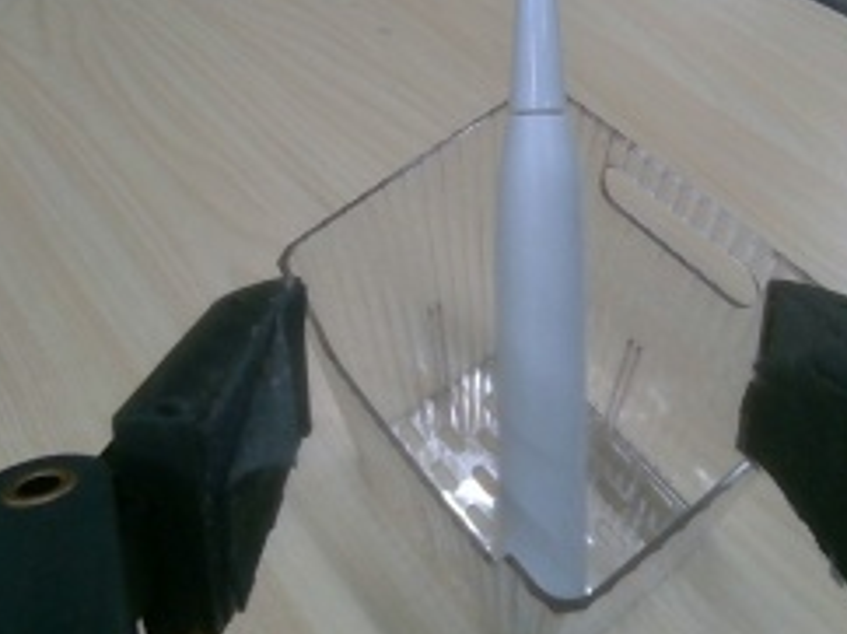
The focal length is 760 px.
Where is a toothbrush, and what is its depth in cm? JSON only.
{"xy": [537, 292], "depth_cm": 19.4}
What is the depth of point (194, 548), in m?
0.068
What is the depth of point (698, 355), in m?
0.212
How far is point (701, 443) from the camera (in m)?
0.235
